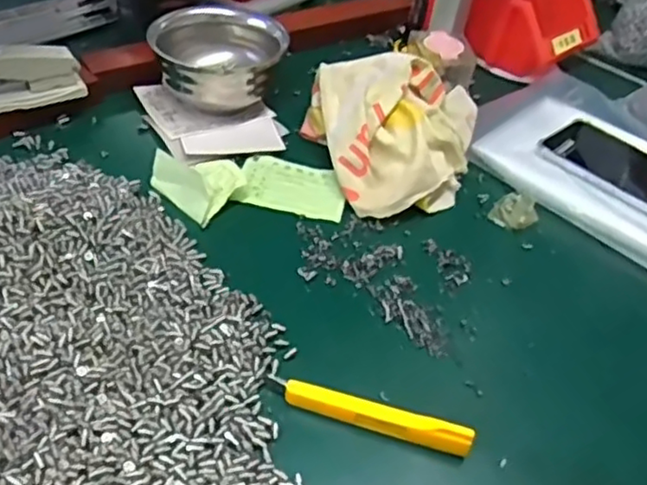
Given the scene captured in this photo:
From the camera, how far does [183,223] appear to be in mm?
517

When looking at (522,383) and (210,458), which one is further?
(522,383)

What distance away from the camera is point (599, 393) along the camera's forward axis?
0.450 metres

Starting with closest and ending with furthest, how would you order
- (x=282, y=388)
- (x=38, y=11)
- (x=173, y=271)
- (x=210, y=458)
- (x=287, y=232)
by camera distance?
(x=210, y=458), (x=282, y=388), (x=173, y=271), (x=287, y=232), (x=38, y=11)

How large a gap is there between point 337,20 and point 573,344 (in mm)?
525

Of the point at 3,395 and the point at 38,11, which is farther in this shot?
the point at 38,11

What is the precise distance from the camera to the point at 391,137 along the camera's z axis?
56.1 centimetres

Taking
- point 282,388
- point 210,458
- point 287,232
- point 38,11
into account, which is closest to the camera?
point 210,458

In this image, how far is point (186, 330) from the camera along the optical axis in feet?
1.424

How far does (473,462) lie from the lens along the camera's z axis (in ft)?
1.301

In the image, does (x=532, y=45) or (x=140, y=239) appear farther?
(x=532, y=45)

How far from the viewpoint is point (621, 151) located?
2.107 ft

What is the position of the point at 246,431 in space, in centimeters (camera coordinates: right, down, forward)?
(-4.6, 11.3, 39.0)

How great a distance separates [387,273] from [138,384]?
0.654 feet

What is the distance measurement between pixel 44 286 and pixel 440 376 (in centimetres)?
27.2

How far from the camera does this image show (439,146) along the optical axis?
0.558m

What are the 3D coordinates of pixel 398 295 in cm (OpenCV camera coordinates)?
(5.4, 3.9, 48.6)

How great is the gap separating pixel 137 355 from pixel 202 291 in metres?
0.068

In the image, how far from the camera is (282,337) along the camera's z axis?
44.4cm

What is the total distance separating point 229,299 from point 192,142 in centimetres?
18.1

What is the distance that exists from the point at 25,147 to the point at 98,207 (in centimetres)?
12.2

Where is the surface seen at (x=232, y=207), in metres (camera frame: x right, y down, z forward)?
(-0.075, -0.027, 0.539)

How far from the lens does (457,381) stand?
0.436m
